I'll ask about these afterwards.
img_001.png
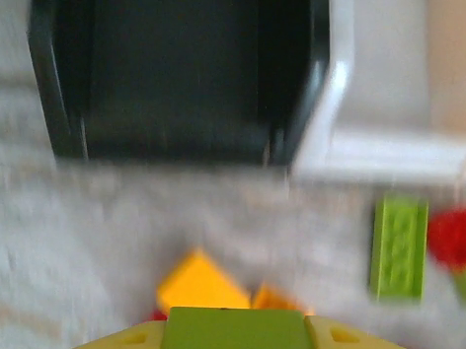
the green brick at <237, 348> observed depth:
7cm
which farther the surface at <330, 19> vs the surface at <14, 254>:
The surface at <14, 254>
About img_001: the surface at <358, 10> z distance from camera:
27cm
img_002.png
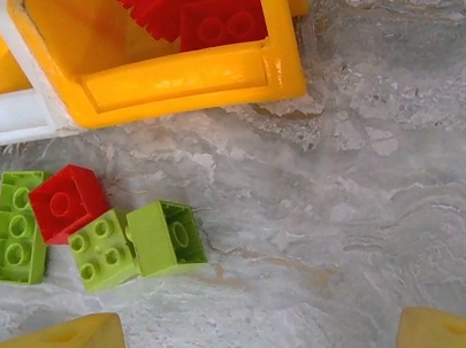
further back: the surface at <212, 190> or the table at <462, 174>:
The surface at <212, 190>
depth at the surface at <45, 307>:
26cm
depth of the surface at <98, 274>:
23cm
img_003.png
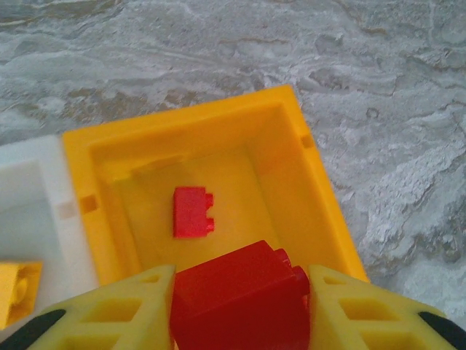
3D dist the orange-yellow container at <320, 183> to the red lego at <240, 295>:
9cm
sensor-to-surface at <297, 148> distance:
16cm
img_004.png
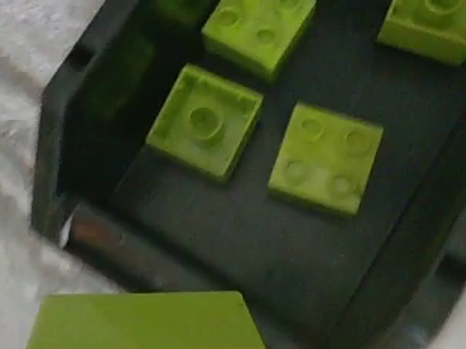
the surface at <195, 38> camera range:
23cm
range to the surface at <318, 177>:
21cm
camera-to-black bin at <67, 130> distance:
17cm
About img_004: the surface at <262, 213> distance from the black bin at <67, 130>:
9cm
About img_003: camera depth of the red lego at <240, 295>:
8cm
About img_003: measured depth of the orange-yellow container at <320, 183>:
15cm
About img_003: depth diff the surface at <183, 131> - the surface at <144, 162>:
-3cm
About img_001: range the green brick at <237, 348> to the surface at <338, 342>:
2cm
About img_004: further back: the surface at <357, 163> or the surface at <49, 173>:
The surface at <357, 163>
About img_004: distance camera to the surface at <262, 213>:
23cm
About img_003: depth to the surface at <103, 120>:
21cm
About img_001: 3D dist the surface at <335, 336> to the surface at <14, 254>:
19cm
